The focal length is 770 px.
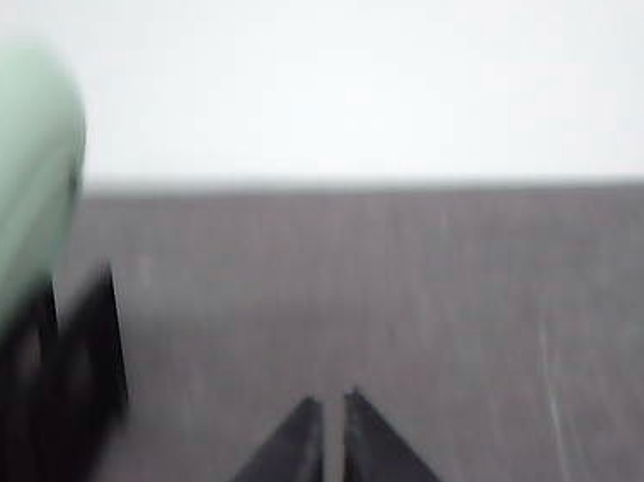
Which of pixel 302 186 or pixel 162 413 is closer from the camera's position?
pixel 162 413

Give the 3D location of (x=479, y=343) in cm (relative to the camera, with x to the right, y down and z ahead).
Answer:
(9.5, 6.2, 46.5)

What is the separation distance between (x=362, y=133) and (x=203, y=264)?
0.740 ft

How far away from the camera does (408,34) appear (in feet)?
2.225

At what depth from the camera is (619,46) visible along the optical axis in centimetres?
68.6

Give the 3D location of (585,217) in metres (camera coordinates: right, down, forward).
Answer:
(0.228, -0.021, 0.665)

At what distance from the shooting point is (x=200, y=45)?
2.228ft

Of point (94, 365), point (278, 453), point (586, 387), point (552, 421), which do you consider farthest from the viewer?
point (586, 387)

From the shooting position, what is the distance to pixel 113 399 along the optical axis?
0.391 m

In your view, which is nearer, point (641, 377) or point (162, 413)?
point (162, 413)

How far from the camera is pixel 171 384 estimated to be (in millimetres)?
423

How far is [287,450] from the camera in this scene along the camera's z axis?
0.104 meters

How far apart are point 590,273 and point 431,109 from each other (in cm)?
22.8

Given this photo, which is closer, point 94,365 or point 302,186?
point 94,365

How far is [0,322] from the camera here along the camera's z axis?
0.984 ft

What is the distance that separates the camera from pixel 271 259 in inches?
22.79

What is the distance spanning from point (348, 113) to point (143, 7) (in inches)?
7.88

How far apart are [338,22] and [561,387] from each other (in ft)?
1.274

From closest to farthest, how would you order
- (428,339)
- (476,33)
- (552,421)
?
(552,421) → (428,339) → (476,33)

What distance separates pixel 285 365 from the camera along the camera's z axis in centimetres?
44.0

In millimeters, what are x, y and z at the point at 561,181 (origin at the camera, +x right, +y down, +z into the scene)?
(230, -57, 736)

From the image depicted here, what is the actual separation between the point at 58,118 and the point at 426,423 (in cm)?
22.8

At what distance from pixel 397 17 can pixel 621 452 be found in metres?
0.431
